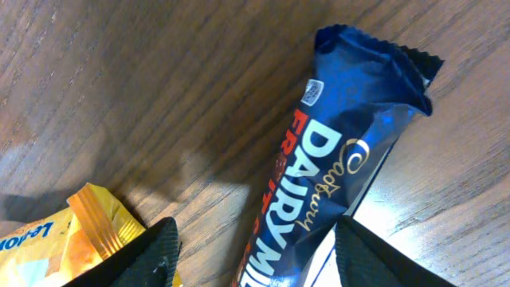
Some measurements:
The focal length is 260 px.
Question: What 3D move, in the hand's own frame, puts the fingertips on the yellow packet (cm)? Round it.
Answer: 7 to the left, then 0 down, then 0 back

